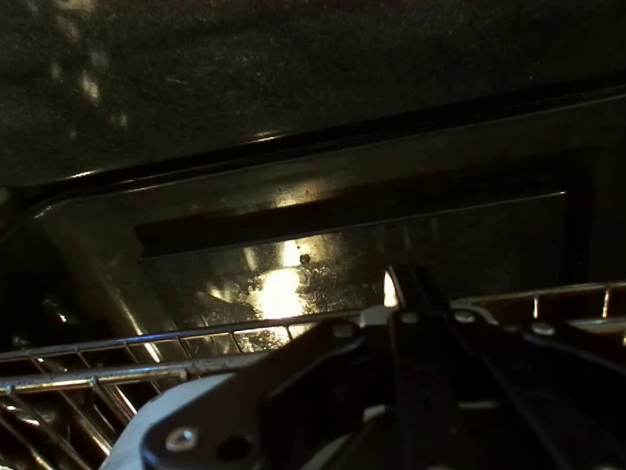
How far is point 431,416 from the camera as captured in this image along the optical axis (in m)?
0.083

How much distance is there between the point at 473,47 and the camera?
0.295 metres

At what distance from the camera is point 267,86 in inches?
12.66

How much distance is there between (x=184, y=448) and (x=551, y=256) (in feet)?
1.454

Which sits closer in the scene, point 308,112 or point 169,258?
point 308,112

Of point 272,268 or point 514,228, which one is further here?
point 272,268

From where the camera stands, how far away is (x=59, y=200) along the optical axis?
1.589ft

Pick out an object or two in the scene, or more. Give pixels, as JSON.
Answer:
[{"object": "wire oven rack", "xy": [145, 371]}]

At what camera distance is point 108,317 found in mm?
541

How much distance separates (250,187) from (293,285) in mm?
117

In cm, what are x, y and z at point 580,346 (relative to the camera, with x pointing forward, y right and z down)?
(11.0, 6.2, 2.6)

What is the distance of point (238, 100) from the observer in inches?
13.22

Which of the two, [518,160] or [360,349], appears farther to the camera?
[518,160]

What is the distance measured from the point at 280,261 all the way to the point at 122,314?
0.677ft

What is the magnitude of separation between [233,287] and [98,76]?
26.8 cm

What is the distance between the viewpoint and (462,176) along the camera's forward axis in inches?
16.60

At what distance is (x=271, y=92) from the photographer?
0.328 metres

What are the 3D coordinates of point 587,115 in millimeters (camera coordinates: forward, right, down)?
(382, 222, -96)
